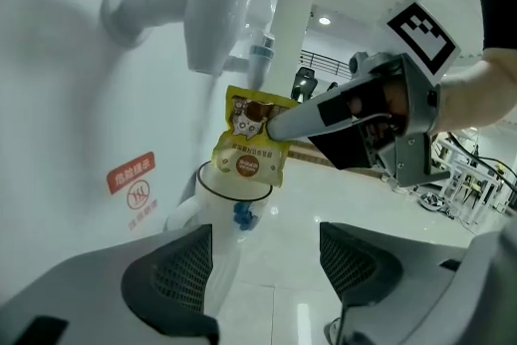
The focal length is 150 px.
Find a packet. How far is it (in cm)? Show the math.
Position in the image: (244, 152)
Opposite edges: (245, 177), (264, 93)
Apparent size = sqrt((264 - 245)**2 + (177 - 93)**2) = 86 px
True size ~ 8.8 cm
Distance = focal length * true size / apparent size = 150 * 8.8 / 86 = 15.3 cm
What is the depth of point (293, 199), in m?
1.137
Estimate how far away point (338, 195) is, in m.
1.362
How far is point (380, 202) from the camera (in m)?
1.397
